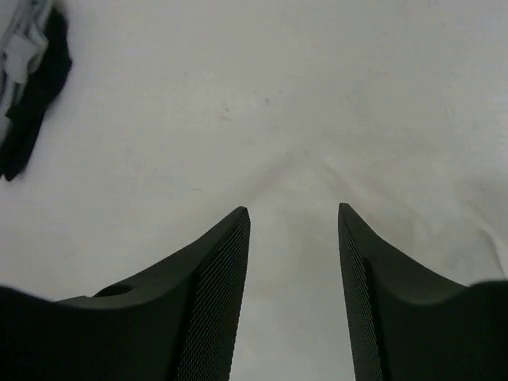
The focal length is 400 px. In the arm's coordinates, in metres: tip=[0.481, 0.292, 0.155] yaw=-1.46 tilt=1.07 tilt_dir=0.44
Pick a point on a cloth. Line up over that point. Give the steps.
Cloth: pixel (18, 7)
Spot straight below the gripper: (391, 210)
Error right in the image ≈ -0.355 m
Error up in the image ≈ 0.204 m
Image right, in the arm's axes = (cos(yaw), sin(yaw)) = (cos(-1.46), sin(-1.46)) = (0.111, -0.994)
Image up, in the arm's axes = (-sin(yaw), cos(yaw)) = (0.994, 0.111)
Move = error right · image right + error up · image up = -0.355 · (0.111, -0.994) + 0.204 · (0.994, 0.111) = (0.163, 0.376) m
Goal = tip + move = (0.481, 0.292) + (0.163, 0.376) = (0.644, 0.668) m
Distance to move = √(0.163² + 0.376²) = 0.410 m
Already lined up (within 0.02 m)? 0.410 ≥ 0.02, so no
